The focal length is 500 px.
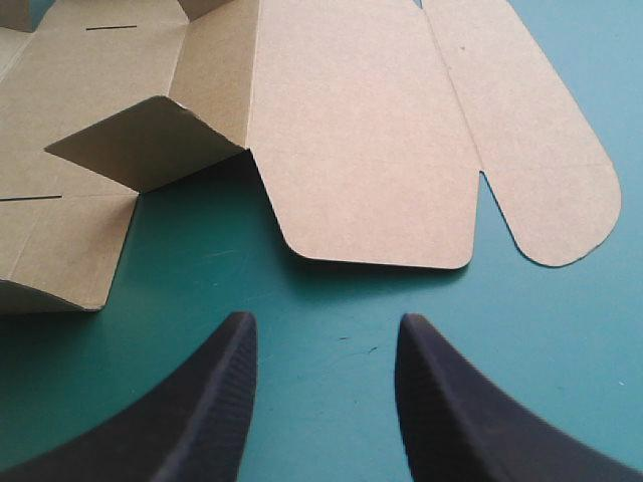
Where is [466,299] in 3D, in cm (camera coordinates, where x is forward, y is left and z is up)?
(31.5, -9.3, -5.2)

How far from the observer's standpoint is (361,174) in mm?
372

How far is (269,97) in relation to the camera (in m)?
0.421

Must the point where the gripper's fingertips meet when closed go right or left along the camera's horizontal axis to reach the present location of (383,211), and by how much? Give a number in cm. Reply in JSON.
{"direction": "right", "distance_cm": 4.3}

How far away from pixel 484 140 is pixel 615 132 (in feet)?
0.356

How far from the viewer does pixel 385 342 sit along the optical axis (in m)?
0.298

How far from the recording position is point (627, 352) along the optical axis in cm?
28.8

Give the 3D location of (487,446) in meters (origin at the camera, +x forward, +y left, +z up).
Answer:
(0.068, -0.023, -0.031)

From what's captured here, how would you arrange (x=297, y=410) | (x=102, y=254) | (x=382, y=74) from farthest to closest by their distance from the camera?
1. (x=382, y=74)
2. (x=102, y=254)
3. (x=297, y=410)

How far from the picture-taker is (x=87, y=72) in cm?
51.9

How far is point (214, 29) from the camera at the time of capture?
537mm

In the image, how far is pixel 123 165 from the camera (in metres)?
0.350

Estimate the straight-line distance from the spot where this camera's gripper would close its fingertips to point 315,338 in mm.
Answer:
184

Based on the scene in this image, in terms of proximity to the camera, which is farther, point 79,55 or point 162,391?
point 79,55

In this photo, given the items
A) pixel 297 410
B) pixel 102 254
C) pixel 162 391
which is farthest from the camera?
pixel 102 254

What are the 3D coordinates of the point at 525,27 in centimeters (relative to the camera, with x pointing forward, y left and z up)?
(53.8, -22.1, 20.5)

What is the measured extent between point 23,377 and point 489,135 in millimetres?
377

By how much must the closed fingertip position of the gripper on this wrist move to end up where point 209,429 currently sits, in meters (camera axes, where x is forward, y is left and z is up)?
(-0.044, 0.019, -0.001)

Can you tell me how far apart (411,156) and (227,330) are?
0.314 metres

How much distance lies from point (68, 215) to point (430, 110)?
1.016 ft

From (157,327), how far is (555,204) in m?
0.288

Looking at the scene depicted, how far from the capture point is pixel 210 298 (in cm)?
32.5

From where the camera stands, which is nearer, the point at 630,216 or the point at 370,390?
the point at 370,390

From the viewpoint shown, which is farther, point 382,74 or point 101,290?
point 382,74

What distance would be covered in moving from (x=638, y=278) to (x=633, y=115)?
0.179 metres

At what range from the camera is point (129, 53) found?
542mm

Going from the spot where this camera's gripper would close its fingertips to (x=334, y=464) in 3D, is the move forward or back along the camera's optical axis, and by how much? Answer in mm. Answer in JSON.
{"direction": "forward", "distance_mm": 132}
